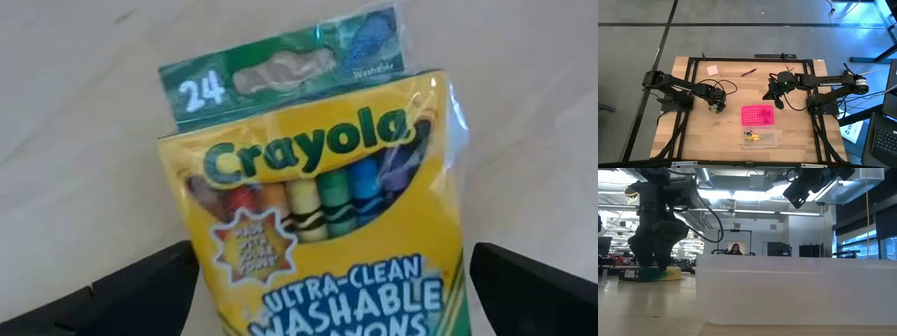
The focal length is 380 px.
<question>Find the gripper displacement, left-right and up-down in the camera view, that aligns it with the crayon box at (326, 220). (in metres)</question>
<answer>Left 0.003 meters, up 0.018 meters</answer>
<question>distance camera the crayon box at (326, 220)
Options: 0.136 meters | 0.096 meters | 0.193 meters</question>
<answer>0.096 meters</answer>
